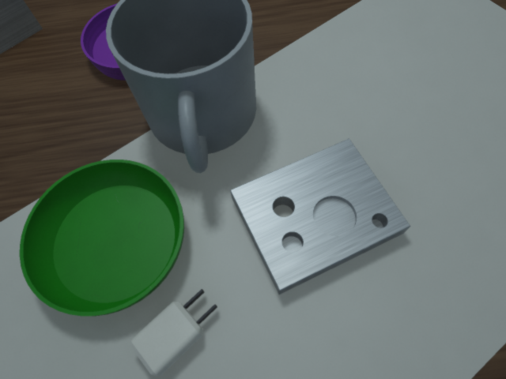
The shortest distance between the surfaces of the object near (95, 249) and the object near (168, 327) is 1.3 cm.
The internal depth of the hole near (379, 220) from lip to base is 1.2 cm.
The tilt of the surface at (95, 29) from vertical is 9°.
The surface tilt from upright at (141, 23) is 0°.
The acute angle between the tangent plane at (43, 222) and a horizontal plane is 68°.
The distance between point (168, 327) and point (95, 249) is 8.0 cm.
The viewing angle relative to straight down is 25°.
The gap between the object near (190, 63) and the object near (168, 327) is 7.4 cm.
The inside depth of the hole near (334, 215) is 0.4 cm.
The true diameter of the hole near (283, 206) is 1.5 cm.
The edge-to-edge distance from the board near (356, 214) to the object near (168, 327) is 3.9 cm.
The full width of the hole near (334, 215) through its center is 2.9 cm.
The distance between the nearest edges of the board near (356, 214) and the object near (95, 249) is 3.5 cm.
